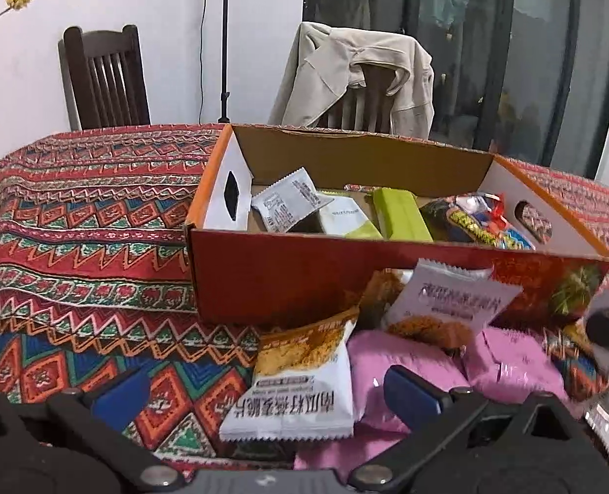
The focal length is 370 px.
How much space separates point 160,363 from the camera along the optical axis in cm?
19.2

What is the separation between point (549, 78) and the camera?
1844mm

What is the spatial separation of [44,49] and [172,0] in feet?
2.863

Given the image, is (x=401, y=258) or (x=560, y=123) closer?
(x=401, y=258)

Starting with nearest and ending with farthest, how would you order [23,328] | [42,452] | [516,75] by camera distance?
[42,452], [23,328], [516,75]

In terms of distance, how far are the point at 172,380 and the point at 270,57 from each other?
1.786 m

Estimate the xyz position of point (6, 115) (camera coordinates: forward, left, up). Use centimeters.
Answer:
(45.4, 50.8, 25.0)

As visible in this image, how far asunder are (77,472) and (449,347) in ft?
0.627

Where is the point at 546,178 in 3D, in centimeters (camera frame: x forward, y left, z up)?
(63.3, -50.4, 15.1)

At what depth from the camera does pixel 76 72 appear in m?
0.622

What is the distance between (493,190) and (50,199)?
531 mm

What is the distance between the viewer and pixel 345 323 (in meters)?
0.187

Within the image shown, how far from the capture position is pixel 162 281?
25.5cm

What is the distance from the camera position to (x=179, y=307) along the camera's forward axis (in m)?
0.234

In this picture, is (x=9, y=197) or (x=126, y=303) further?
(x=9, y=197)

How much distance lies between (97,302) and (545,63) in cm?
266.5

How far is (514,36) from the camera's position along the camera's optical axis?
1723 millimetres

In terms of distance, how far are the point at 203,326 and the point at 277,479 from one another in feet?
0.578

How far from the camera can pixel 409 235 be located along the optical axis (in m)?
0.302

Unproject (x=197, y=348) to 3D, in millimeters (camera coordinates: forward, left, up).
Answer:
(206, 63, -60)

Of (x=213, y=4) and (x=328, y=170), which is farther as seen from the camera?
(x=213, y=4)

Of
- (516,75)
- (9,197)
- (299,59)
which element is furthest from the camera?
(516,75)

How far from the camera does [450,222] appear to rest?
33.0 cm
